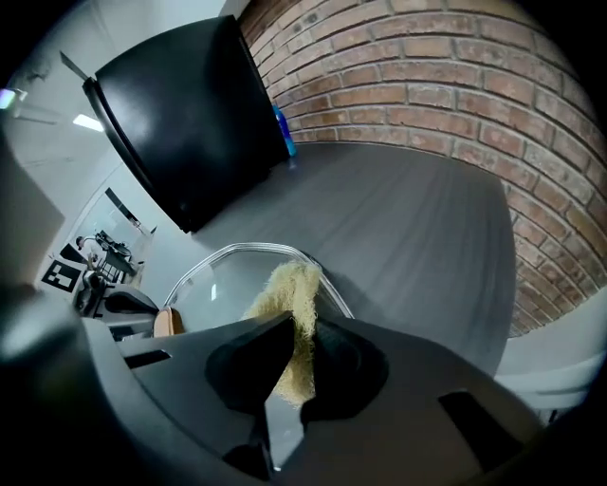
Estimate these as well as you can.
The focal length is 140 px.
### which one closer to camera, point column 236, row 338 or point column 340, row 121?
point column 236, row 338

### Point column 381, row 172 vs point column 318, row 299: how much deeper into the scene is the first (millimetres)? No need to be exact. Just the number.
118

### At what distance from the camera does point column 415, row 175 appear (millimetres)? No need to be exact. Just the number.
224

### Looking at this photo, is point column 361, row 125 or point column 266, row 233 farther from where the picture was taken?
point column 361, row 125

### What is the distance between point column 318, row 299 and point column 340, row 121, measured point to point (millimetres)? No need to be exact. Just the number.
539

